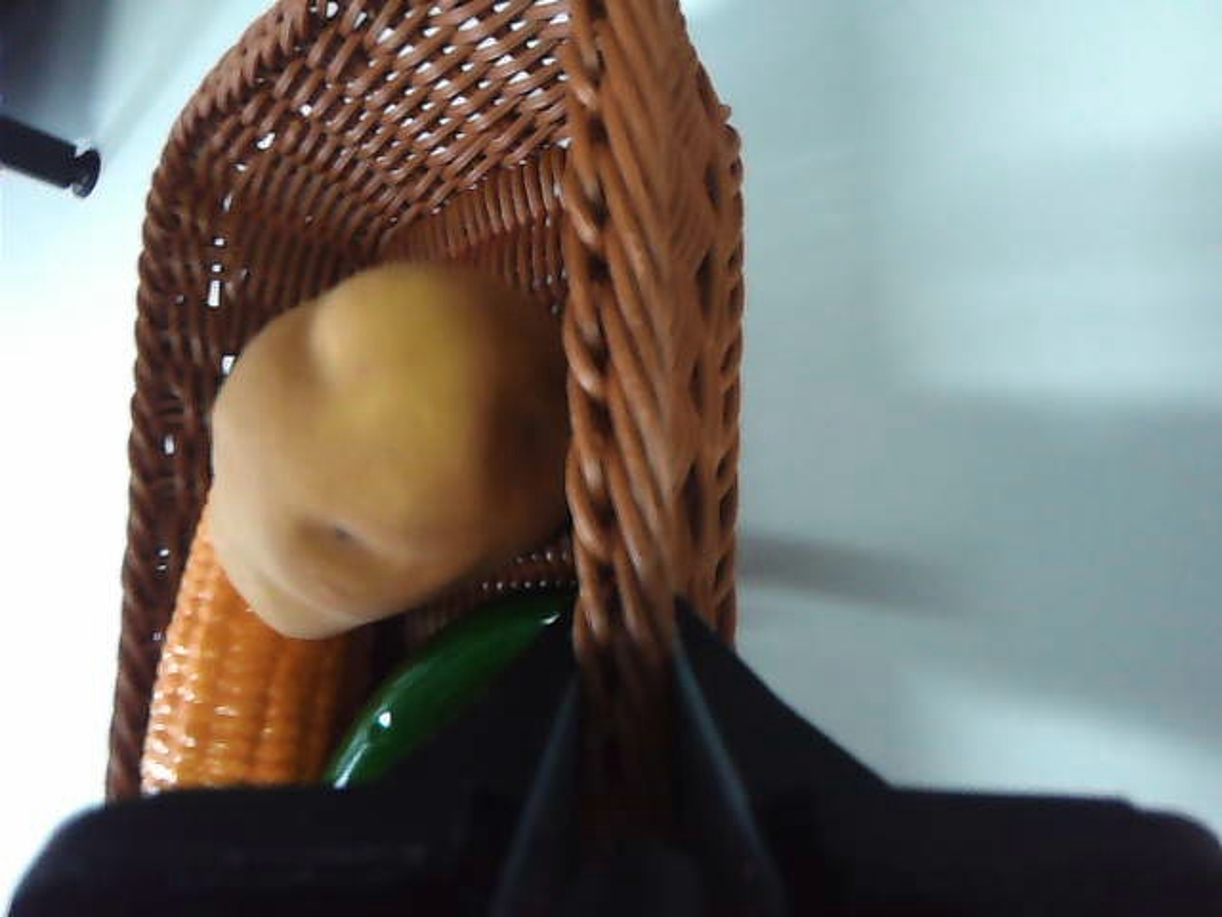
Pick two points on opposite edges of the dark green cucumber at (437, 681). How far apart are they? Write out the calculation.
Actual span ≈ 6.4 cm
Endpoints: (322, 775), (556, 587)
Span in pixels = sqrt((556 - 322)^2 + (775 - 587)^2) = 300 px
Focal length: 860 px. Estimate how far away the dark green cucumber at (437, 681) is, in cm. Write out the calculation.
Depth = focal length * actual span / span in pixels = 860 * 6.4 / 300 = 18.3 cm
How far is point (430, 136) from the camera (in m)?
0.231
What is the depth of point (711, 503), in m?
0.131
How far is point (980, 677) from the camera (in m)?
0.202
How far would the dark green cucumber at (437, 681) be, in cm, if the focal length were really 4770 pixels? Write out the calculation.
Depth = focal length * actual span / span in pixels = 4770 * 6.4 / 300 = 101.8 cm
